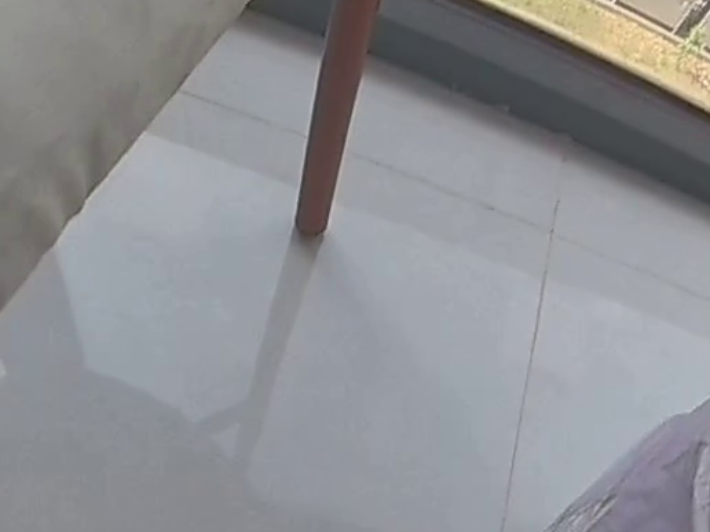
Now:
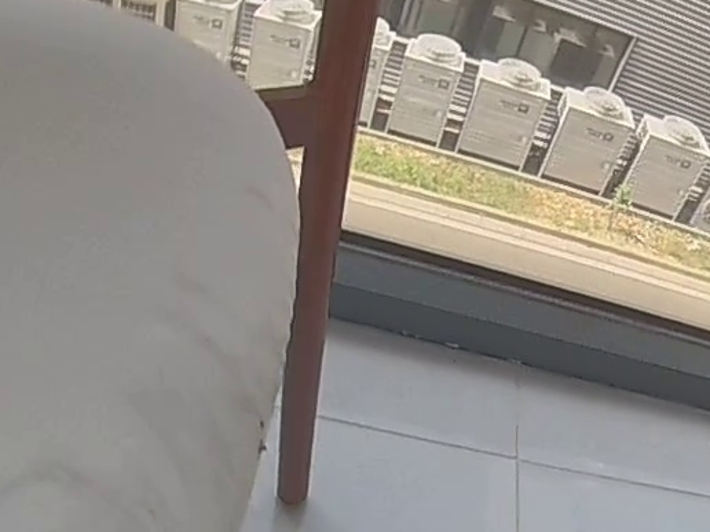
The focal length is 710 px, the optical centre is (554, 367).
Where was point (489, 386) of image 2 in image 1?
[535, 155]
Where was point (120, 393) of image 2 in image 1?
out of view
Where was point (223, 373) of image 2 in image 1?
out of view
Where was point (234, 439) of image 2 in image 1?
out of view
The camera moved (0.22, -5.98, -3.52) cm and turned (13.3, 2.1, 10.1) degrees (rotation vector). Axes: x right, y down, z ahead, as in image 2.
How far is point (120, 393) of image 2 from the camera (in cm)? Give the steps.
In image 1: out of view, so can't triangulate
Depth ≈ 13.2 cm
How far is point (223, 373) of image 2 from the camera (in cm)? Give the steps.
In image 1: out of view, so can't triangulate
Depth ≈ 15.4 cm
